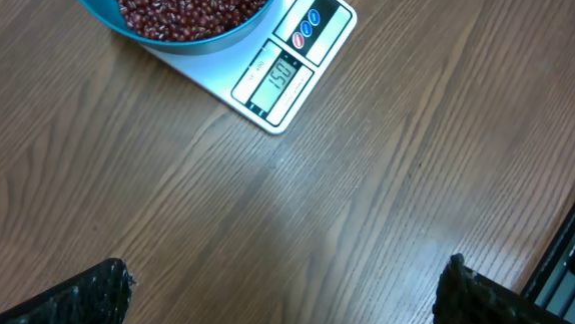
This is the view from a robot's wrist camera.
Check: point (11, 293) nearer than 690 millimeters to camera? yes
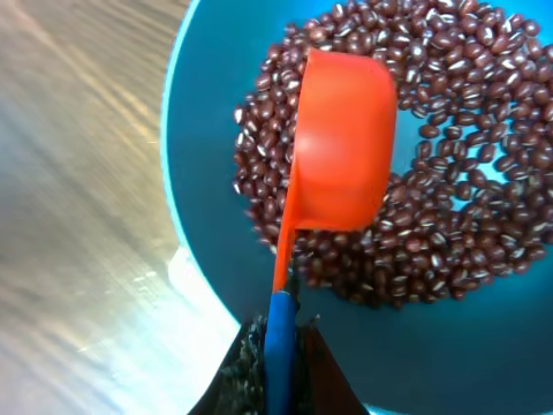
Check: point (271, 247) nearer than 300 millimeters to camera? yes
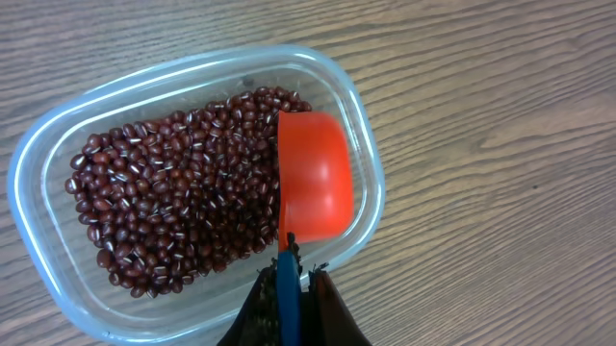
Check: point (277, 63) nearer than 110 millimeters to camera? no
